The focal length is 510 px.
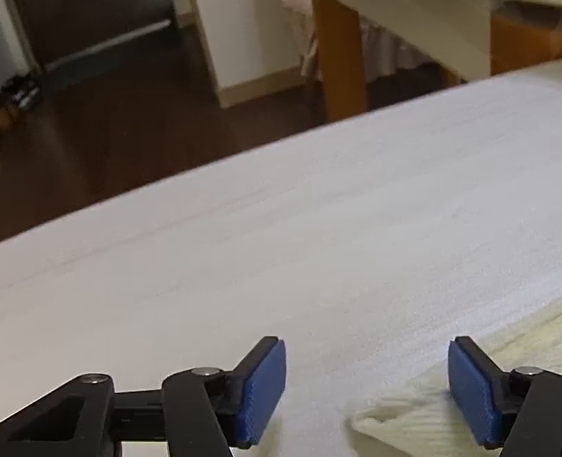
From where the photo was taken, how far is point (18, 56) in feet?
9.288

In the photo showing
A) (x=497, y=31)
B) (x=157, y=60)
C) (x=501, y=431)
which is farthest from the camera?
(x=157, y=60)

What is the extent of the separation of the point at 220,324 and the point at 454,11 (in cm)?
39.9

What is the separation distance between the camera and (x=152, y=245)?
0.277m

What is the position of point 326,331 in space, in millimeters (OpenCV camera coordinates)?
(18, 42, 205)

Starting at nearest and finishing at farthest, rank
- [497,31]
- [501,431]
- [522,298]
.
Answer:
[501,431], [522,298], [497,31]

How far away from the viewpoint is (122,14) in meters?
2.932

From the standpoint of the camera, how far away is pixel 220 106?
195.5 centimetres

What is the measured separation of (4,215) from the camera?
1718 mm

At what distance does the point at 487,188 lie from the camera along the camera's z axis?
25.1cm

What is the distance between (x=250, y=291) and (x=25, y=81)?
3.001m

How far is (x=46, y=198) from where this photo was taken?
1737mm

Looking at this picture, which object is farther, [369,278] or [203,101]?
[203,101]

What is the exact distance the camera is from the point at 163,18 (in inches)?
115.75

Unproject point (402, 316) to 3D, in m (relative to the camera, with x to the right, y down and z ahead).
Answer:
(0.048, 0.036, 0.201)

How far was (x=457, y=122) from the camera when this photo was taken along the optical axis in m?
0.307

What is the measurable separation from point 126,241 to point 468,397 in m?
0.220

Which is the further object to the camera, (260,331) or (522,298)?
(260,331)

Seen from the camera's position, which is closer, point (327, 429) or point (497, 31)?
point (327, 429)

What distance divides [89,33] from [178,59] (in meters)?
0.940

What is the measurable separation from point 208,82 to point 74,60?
1.407m

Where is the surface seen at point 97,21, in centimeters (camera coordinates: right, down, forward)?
(-120.1, -128.4, 293.7)

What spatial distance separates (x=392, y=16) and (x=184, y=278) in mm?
507
